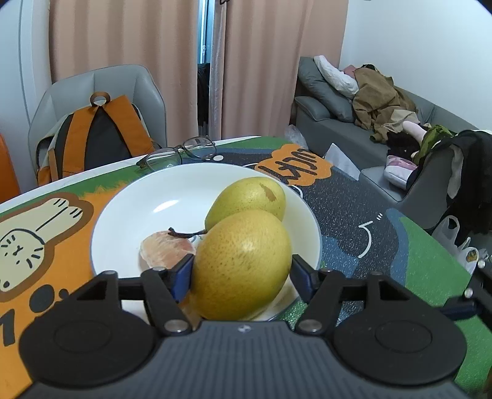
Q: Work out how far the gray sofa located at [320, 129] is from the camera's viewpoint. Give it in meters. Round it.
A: 1.70
